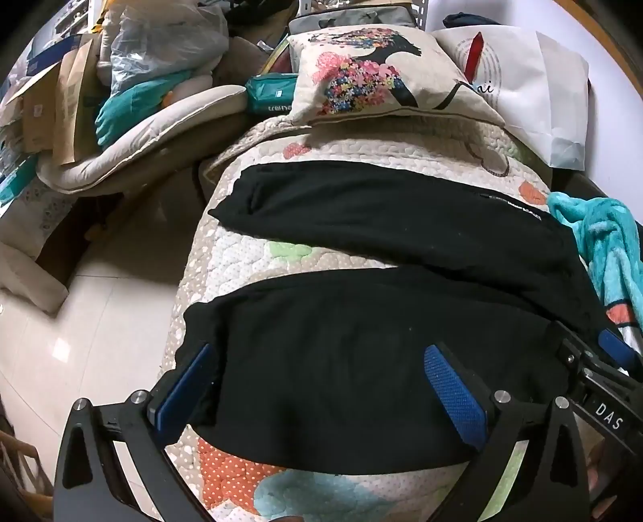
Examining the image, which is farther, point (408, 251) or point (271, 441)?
point (408, 251)

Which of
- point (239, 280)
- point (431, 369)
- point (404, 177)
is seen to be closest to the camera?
point (431, 369)

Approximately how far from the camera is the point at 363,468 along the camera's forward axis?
0.410 ft

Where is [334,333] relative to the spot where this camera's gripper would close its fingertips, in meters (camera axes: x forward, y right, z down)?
(0.051, 0.011, 0.012)

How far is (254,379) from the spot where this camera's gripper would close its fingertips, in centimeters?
7.0

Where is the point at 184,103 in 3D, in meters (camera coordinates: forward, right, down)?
(0.320, -0.244, -0.300)

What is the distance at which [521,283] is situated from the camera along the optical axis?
20.2cm

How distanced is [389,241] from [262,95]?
0.381 m

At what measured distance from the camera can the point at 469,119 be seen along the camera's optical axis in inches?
12.14

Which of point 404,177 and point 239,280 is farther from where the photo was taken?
point 404,177

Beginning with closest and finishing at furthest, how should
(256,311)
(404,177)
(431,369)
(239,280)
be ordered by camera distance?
1. (431,369)
2. (256,311)
3. (239,280)
4. (404,177)

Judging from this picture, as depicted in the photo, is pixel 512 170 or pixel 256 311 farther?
pixel 512 170

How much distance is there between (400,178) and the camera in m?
0.303

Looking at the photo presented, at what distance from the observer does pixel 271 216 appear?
26.5 cm

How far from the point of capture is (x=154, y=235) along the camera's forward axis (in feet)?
2.435

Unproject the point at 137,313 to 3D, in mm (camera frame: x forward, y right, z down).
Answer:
(557, -523, 123)

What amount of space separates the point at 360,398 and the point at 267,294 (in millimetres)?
108

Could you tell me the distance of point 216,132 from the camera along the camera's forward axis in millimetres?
374

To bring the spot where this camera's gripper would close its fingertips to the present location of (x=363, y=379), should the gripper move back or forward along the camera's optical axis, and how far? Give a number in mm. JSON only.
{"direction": "forward", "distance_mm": 31}

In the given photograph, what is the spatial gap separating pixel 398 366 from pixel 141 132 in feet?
1.720

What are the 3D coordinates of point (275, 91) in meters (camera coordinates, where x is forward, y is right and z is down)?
(0.381, -0.086, -0.345)

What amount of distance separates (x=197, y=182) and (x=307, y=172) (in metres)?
0.390

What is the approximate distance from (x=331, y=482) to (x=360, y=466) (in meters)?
0.022

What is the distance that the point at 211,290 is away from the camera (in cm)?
21.9

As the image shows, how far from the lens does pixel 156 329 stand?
535 millimetres

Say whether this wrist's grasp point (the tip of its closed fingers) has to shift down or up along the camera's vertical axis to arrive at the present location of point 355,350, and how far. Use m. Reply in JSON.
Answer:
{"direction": "down", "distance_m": 0.024}

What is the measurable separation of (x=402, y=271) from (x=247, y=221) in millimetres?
164
